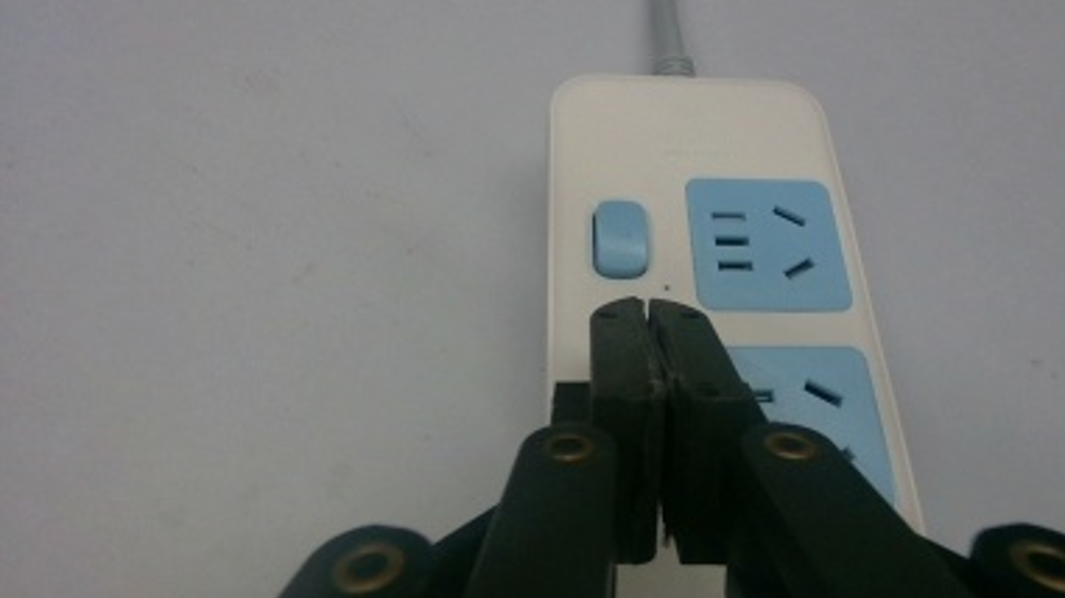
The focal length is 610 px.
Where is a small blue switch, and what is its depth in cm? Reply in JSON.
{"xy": [619, 219], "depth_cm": 13.3}
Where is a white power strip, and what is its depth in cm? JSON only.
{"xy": [703, 219], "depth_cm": 13.7}
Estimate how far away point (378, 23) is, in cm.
19.6
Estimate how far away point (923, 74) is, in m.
0.21
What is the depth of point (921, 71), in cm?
20.6
